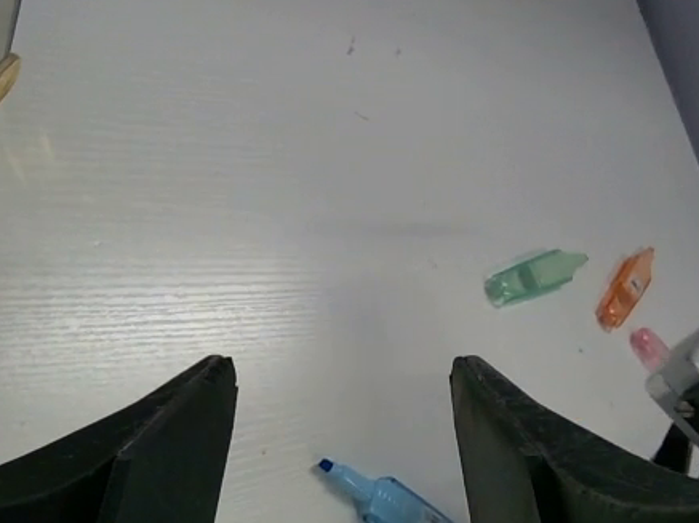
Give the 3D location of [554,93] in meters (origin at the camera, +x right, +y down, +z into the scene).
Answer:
(0.181, -0.148, 0.556)

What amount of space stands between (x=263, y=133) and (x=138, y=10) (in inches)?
3.56

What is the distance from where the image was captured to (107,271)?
283mm

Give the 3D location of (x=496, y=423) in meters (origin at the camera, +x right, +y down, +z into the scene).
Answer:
(0.024, 0.026, 0.099)

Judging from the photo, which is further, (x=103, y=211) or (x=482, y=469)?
(x=103, y=211)

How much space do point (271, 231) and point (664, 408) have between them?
208 millimetres

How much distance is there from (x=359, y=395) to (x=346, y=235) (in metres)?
0.09

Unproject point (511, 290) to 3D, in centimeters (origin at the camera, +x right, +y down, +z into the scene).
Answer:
(10.9, 2.0, 41.9)

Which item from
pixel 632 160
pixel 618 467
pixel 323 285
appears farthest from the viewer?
pixel 632 160

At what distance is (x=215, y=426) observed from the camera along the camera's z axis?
0.420 feet

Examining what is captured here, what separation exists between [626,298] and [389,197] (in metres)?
0.23

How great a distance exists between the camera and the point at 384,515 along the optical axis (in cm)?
30.2

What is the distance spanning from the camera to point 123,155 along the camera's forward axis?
308 millimetres

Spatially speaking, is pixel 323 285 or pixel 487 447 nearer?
pixel 487 447

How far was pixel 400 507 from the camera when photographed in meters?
0.31

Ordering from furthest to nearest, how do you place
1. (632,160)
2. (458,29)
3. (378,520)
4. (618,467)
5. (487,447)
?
(632,160) > (458,29) > (378,520) > (487,447) > (618,467)

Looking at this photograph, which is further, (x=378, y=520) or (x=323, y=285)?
(x=323, y=285)

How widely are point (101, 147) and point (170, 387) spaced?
0.709ft

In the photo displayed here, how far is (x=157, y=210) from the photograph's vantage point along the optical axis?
0.31 m

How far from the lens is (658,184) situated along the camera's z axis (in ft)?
1.99

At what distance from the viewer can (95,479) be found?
0.08 meters

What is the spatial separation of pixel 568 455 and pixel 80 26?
0.32m

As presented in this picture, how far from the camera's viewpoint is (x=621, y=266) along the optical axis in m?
0.52
